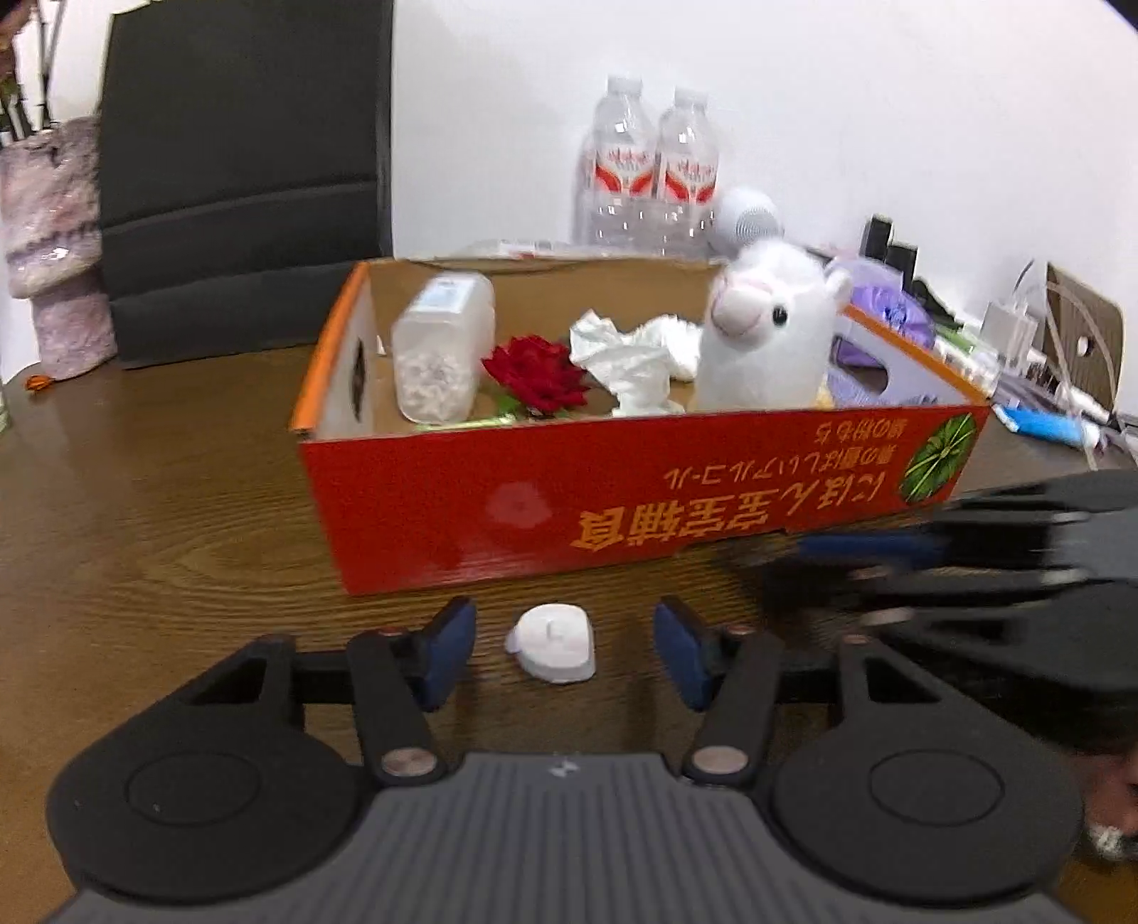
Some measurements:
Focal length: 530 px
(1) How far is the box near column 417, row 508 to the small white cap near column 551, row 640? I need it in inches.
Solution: 2.3 in.
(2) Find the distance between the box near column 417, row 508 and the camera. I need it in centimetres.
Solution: 15.9 cm.
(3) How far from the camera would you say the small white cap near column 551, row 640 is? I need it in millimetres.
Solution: 163 mm.
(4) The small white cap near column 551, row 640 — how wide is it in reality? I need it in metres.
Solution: 0.028 m.
